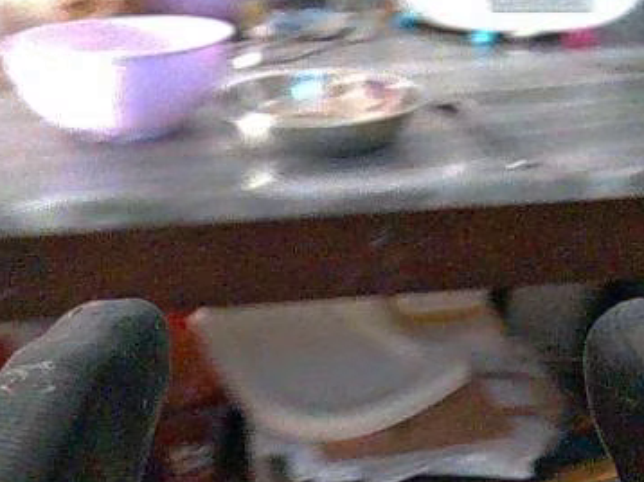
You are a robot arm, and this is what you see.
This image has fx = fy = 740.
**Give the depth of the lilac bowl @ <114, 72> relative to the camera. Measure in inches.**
17.4 in.

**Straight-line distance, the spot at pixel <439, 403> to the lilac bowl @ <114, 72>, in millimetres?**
643 mm.

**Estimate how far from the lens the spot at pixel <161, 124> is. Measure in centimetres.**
48.3 cm.

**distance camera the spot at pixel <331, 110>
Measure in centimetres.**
52.4 cm.

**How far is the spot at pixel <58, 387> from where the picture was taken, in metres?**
0.069 m.

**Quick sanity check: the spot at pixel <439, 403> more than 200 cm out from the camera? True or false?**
False.

